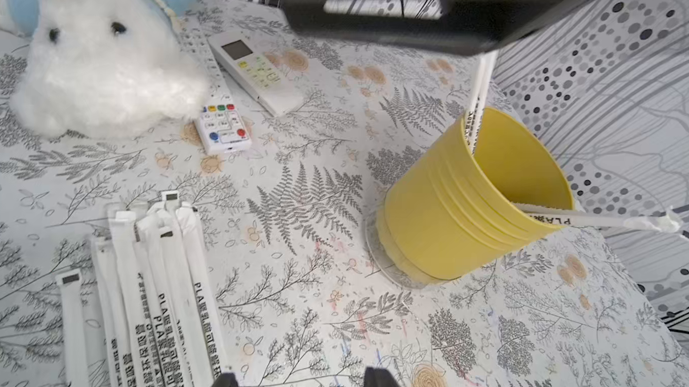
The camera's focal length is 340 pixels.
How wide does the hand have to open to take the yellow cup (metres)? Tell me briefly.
About 0.107 m.
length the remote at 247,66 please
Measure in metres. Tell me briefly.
Maybe 0.131 m.
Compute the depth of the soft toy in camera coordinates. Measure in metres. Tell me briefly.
0.257 m or so.
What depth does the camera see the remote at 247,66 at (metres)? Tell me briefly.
It's 0.418 m away.
